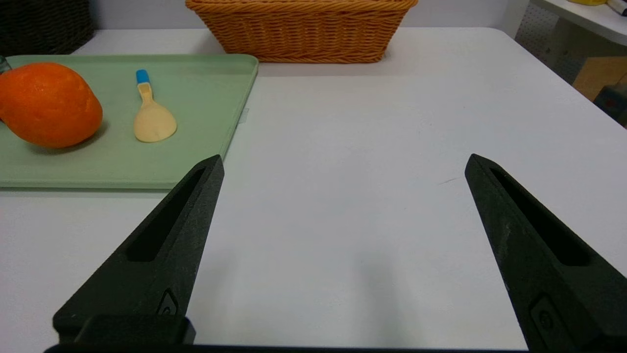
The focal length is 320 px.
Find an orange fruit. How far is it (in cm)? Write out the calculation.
Pixel: (51, 109)
Edge pixels: (51, 63), (51, 147)
Apparent span = 147 - 63 = 84 px
Real span ~ 7.5 cm
Distance from the camera = focal length * real span / apparent span = 320 * 7.5 / 84 = 28.6 cm
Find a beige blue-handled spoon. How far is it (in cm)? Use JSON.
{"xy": [155, 123], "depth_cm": 32.3}
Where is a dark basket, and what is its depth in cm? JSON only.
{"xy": [46, 26], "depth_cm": 44.9}
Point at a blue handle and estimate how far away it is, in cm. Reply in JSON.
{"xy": [142, 75], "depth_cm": 40.6}
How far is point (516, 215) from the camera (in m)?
0.087
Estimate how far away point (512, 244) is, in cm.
8.8
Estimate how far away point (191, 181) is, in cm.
10.2
